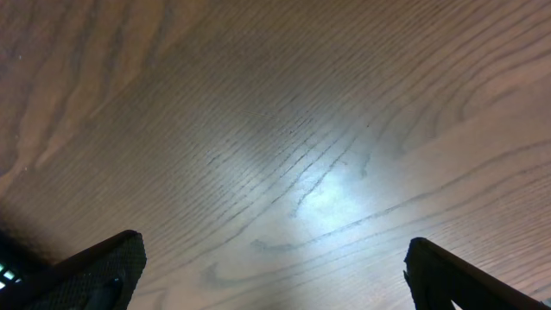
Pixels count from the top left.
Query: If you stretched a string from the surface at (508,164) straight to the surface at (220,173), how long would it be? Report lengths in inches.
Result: 9.8 inches
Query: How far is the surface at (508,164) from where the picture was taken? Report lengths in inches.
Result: 9.5 inches
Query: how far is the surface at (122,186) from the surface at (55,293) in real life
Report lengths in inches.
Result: 8.3 inches
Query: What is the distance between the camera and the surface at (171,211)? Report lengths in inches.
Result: 10.4 inches
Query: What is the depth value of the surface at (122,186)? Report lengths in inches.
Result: 9.8 inches
